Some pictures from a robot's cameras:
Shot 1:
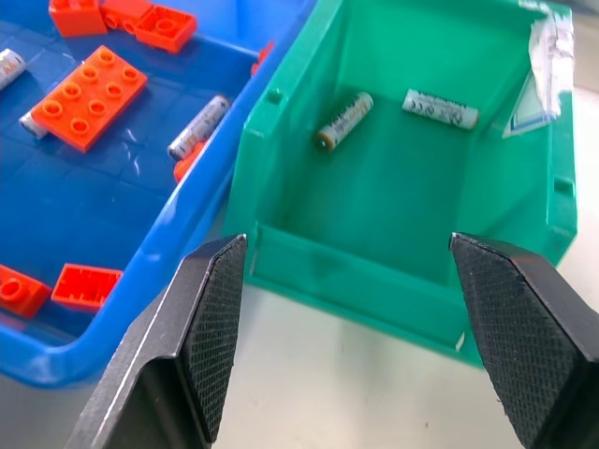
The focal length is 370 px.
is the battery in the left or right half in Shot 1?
left
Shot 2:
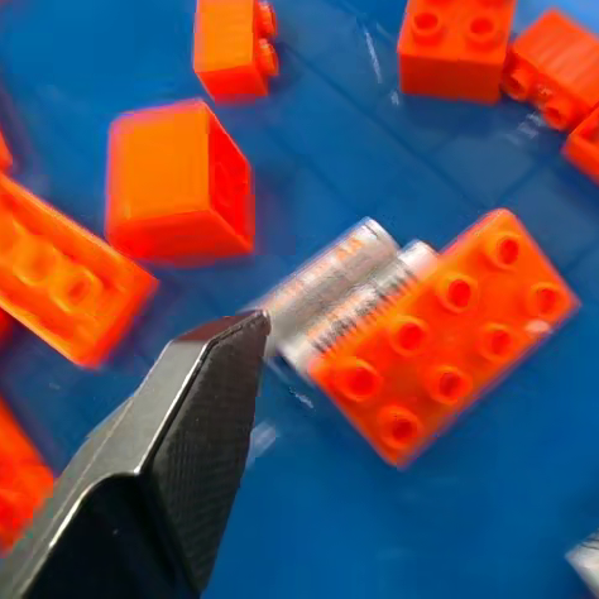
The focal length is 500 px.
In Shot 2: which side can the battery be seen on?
right
